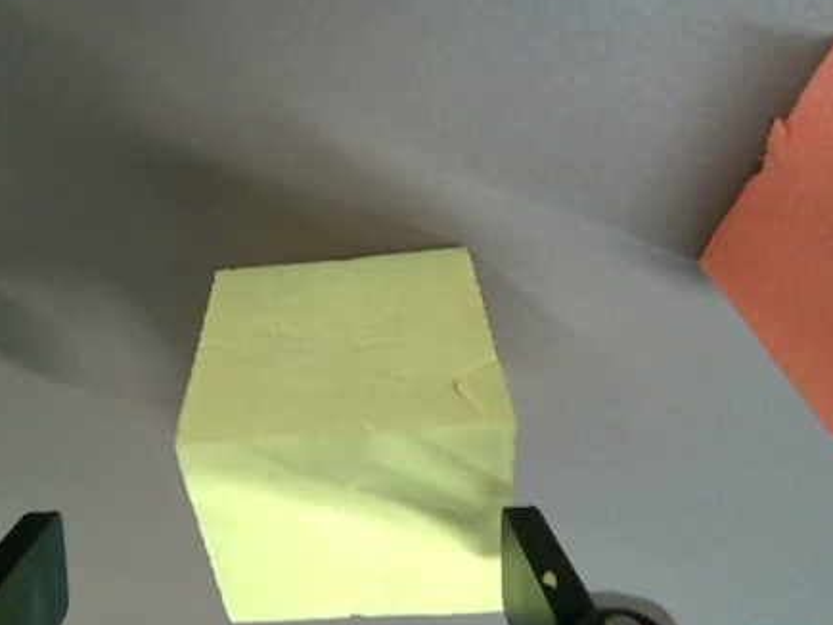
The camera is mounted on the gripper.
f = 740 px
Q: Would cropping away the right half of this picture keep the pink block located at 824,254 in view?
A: no
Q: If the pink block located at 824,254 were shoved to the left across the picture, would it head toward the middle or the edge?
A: the middle
